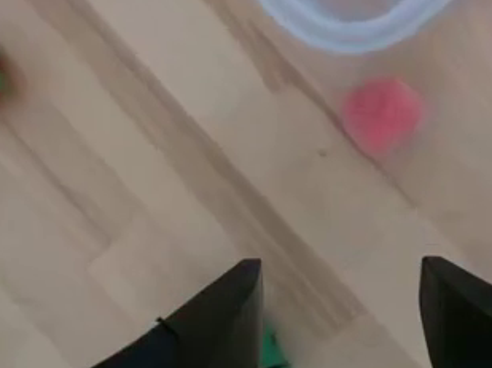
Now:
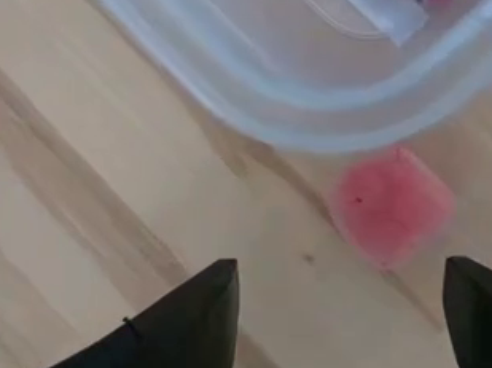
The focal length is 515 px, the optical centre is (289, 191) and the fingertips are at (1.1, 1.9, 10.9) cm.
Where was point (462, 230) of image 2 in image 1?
[431, 129]
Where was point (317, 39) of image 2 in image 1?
out of view
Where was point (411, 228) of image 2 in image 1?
[397, 132]
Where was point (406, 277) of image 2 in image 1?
[392, 168]
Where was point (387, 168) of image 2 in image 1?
[382, 87]
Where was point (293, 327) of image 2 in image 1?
[310, 207]
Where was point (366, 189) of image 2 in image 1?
[366, 100]
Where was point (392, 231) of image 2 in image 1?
[383, 134]
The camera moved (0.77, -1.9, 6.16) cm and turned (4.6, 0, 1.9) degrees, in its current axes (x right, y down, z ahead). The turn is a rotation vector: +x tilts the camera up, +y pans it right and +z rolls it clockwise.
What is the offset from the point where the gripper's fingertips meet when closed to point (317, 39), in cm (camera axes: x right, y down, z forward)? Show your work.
In image 1: out of view, so can't triangulate
Depth by eye ≈ 14.8 cm
Right of the camera = (x − centre x) × depth ÷ focal length = (317 − 289) × 14.8 ÷ 515 = 0.8 cm
Down from the camera = (y − centre y) × depth ÷ focal length = (39 − 191) × 14.8 ÷ 515 = -4.4 cm
From the fingertips = (right, down, depth) − fingertips = (0.8, -4.4, 14.8) − (1.1, 1.9, 10.9) = (-0.3, -6.3, 3.9) cm
Would the fingertips close on that exact spot? no
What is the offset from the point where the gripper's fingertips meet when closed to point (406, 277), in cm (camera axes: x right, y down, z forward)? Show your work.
In image 1: (392, 168)
Lens distortion: small
Without the rotation = (392, 168) rotated by (-4.6, 0, -1.9) degrees = (392, 206)
Shift in y = 206 − 277 = -71 px
Pixels from centre = 206 − 191 = 15 px
Depth = (focal length × move down − pixels from centre × move ahead) ÷ shift = (515 × (-1.9) − 15 × 6.16) ÷ (-71) = (-978.5 − 92.4) ÷ (-71) = -1070.9 ÷ (-71) = 15.1 cm
Right of the camera = (x − centre x) × depth ÷ focal length = (406 − 289) × 15.1 ÷ 515 = 3.4 cm
Down from the camera = (y − centre y) × depth ÷ focal length = (277 − 191) × 15.1 ÷ 515 = 2.5 cm
From the fingertips = (right, down, depth) − fingertips = (3.4, 2.5, 15.1) − (1.1, 1.9, 10.9) = (2.3, 0.6, 4.2) cm
Would the fingertips close on that exact spot? no
